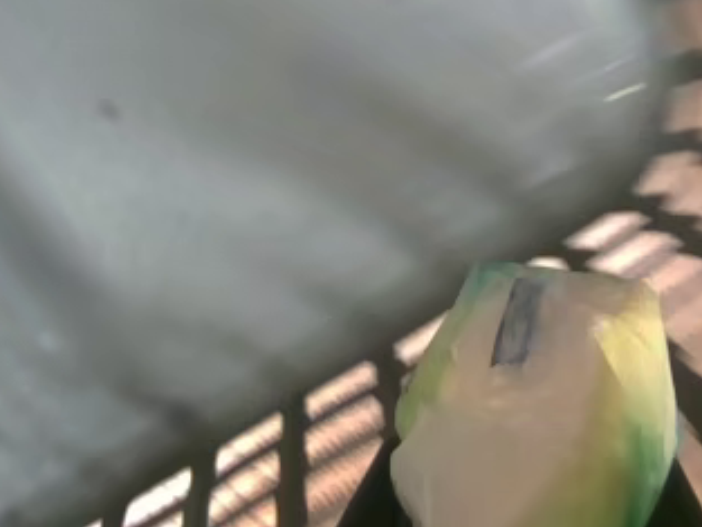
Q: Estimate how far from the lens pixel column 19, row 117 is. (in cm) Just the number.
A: 24.2
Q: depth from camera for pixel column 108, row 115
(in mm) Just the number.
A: 240
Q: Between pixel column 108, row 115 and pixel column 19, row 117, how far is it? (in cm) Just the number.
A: 2.6
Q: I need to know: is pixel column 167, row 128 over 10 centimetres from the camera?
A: yes
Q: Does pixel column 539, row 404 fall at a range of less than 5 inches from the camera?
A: yes
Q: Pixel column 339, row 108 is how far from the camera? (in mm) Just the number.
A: 234
